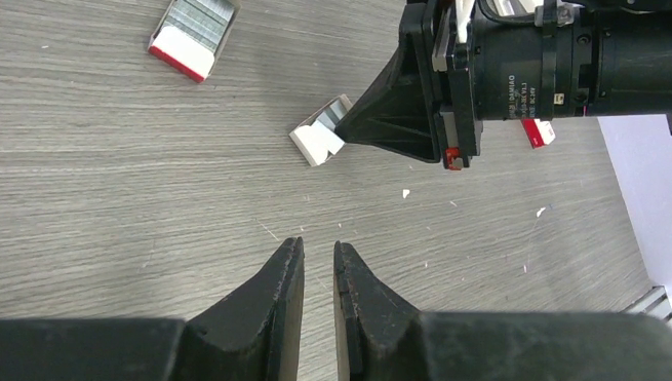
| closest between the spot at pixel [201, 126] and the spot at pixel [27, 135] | spot at pixel [27, 135] |
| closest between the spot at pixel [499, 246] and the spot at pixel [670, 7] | spot at pixel [670, 7] |
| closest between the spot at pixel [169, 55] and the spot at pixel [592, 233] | spot at pixel [169, 55] |
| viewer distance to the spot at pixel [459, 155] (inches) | 10.4 |
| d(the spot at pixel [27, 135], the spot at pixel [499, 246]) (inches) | 16.1 |
